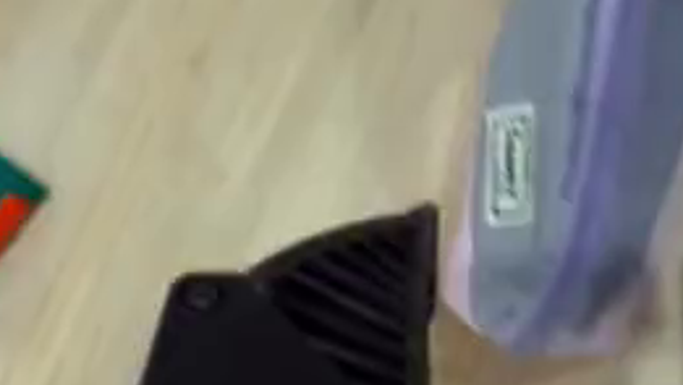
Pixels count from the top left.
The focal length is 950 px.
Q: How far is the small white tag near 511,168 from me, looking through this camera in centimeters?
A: 31.0
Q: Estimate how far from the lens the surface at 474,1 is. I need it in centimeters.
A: 38.5
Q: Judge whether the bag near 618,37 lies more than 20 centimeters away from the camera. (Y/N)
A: Y
